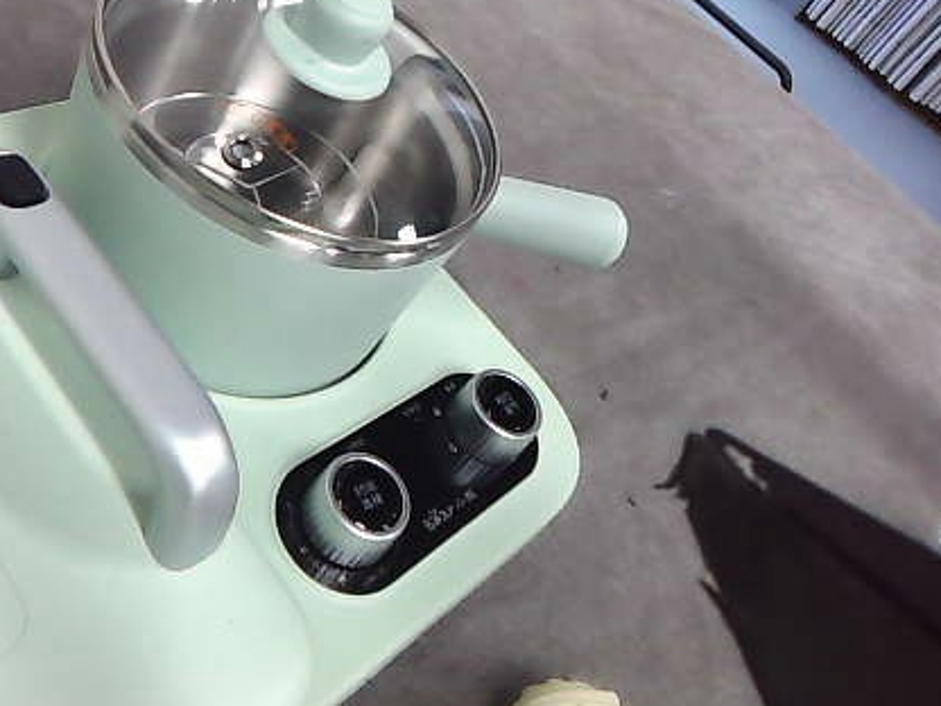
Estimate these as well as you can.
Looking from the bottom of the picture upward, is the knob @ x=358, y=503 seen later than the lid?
no
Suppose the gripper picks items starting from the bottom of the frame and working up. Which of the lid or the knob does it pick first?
the knob
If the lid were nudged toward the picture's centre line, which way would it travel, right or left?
right
